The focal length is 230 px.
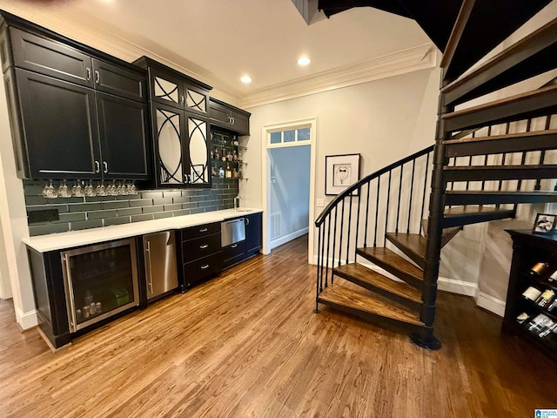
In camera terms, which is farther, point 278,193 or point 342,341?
point 278,193

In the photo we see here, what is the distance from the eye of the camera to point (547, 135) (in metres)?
1.27

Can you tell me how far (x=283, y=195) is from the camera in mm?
5129

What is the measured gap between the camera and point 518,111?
1295 mm

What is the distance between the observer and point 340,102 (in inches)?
137

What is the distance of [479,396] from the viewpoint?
5.08 feet

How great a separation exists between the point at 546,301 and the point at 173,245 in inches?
143

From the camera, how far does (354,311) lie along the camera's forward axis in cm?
234

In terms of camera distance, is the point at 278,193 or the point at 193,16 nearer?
the point at 193,16

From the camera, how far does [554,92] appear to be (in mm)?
1135

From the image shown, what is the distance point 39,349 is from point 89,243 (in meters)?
0.96

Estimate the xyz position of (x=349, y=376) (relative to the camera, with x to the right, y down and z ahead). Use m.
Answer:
(0.53, 1.26, 1.72)

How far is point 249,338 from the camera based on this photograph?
213cm

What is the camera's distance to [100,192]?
2.54m

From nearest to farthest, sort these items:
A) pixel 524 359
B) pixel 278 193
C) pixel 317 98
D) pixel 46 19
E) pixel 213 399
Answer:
pixel 213 399 < pixel 524 359 < pixel 46 19 < pixel 317 98 < pixel 278 193

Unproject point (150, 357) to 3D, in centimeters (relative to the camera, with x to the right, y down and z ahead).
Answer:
(-106, 122, 189)

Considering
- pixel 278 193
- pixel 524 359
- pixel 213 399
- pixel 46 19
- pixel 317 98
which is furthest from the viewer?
pixel 278 193

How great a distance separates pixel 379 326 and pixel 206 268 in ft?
7.38

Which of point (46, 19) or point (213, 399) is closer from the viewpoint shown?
point (213, 399)

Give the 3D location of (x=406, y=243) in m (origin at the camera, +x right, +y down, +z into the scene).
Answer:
(1.37, 0.37, 2.44)

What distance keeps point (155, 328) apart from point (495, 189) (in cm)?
402

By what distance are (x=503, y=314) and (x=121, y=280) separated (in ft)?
13.1

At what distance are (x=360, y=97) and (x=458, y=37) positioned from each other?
2156 millimetres
